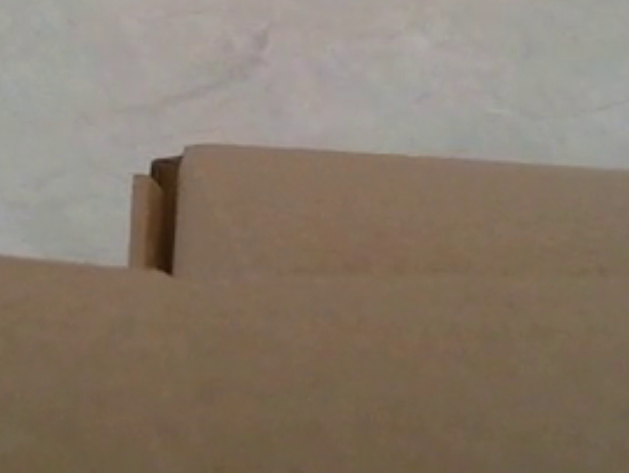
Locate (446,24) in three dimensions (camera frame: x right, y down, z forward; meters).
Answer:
(0.047, -0.077, 0.331)

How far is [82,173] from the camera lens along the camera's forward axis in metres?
0.264

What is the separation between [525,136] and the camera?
305 mm

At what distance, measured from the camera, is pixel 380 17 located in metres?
0.328

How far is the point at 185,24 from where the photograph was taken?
1.008 feet

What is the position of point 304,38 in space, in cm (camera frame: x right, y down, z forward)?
(-0.4, -6.9, 31.4)

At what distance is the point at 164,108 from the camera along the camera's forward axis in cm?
28.4

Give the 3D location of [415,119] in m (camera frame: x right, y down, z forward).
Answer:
(0.032, -0.038, 0.301)

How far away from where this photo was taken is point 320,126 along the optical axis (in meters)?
0.292

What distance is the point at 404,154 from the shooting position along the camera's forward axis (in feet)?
0.956

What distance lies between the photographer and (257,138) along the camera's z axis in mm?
284

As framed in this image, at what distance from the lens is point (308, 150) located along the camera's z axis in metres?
0.270
